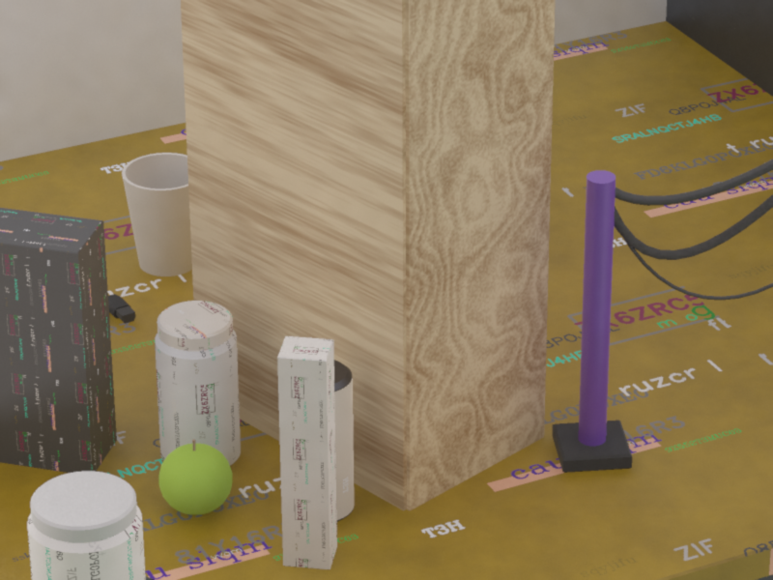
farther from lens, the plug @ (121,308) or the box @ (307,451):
plug
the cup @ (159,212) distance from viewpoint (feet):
8.9
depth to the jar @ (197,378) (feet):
7.9
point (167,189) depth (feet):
8.8
